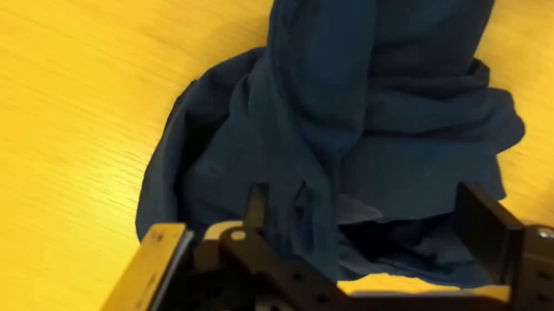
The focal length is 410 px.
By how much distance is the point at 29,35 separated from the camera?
0.919 feet

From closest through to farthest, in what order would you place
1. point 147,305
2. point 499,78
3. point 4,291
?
1. point 147,305
2. point 499,78
3. point 4,291

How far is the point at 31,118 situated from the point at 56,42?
61mm

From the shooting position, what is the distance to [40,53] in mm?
284

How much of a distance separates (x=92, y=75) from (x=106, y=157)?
0.196ft

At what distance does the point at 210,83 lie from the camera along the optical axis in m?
0.244

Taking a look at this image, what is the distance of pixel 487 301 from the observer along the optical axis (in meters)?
0.089

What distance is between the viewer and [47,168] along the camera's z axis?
31.5 centimetres

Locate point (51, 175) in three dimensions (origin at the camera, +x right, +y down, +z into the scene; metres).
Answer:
(-0.171, 0.016, 0.317)

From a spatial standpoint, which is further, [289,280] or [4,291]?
[4,291]

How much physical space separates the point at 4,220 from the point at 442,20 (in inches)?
13.87

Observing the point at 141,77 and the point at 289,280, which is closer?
the point at 289,280

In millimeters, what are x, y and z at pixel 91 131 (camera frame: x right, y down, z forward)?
(-132, -17, 299)

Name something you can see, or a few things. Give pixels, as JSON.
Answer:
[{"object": "t-shirt", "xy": [321, 109]}]

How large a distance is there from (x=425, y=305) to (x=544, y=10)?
224mm

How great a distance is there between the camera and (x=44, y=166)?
31.5 cm

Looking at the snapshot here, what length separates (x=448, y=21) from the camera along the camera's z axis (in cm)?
20.7

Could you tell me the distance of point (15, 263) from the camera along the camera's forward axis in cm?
35.3
